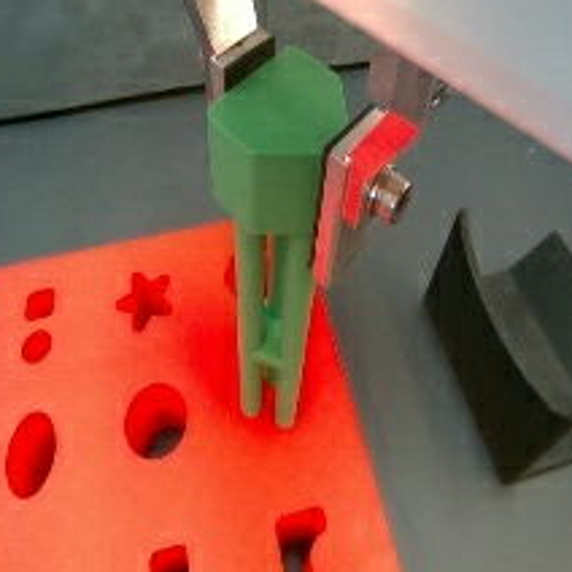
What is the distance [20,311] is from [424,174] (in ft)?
1.17

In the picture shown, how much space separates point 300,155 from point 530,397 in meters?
0.20

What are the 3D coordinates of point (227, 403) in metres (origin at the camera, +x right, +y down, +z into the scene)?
(-0.033, 0.051, 0.240)

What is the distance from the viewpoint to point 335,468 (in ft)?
0.74

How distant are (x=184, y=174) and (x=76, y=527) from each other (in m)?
0.26

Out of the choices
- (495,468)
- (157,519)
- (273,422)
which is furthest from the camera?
(495,468)

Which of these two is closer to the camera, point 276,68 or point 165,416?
point 276,68

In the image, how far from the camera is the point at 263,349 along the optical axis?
7.47 inches

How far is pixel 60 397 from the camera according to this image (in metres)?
0.23

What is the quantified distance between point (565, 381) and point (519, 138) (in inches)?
8.66

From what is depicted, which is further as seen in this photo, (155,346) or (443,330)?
(443,330)

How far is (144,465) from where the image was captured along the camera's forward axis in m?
0.22

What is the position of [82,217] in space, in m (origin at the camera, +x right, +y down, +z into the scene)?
(-0.182, -0.046, 0.366)

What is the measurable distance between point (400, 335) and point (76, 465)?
0.23 m

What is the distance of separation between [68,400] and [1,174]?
248 mm

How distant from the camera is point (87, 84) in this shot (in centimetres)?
42.8

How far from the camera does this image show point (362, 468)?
22.8cm

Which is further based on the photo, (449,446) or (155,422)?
(449,446)

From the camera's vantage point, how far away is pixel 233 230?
0.30 metres

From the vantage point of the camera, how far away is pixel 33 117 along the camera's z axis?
16.83 inches

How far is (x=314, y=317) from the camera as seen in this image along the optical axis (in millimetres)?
272

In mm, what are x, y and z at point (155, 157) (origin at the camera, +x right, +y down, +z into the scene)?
(-128, -94, 408)

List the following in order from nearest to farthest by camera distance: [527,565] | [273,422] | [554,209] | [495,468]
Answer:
[273,422]
[527,565]
[495,468]
[554,209]
